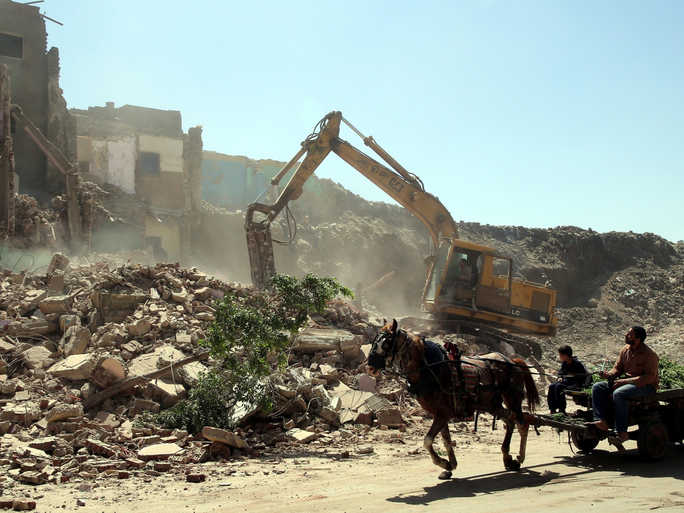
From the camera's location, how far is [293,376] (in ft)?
31.3

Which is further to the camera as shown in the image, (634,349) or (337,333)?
(337,333)

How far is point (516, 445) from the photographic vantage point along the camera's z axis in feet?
30.2

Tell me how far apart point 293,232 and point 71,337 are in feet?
86.2

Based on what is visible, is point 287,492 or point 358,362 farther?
point 358,362

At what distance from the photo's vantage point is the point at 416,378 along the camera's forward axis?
21.5ft

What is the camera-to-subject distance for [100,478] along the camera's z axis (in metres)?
6.32

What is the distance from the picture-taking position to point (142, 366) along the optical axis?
9.39m

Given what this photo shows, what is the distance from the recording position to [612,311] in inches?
1073

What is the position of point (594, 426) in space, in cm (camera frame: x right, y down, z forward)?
(302, 204, 670)

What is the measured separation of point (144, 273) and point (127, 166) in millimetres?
22550

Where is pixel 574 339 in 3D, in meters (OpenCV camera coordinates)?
(9.80, 3.48, 23.67)

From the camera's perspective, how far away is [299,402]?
8.96 metres

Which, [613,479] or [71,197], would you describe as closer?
[613,479]

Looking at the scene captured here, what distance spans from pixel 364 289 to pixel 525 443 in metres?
20.9

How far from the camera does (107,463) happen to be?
672cm

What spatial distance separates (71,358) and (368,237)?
26.4 metres

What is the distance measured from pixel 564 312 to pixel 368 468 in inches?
873

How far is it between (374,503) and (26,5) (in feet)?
106

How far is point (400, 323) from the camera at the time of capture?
17.2 meters

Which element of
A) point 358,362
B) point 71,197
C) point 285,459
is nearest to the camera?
point 285,459

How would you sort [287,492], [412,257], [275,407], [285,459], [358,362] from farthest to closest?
[412,257], [358,362], [275,407], [285,459], [287,492]

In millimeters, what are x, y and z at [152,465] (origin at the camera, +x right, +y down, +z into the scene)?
(-2271, 2509, 6770)
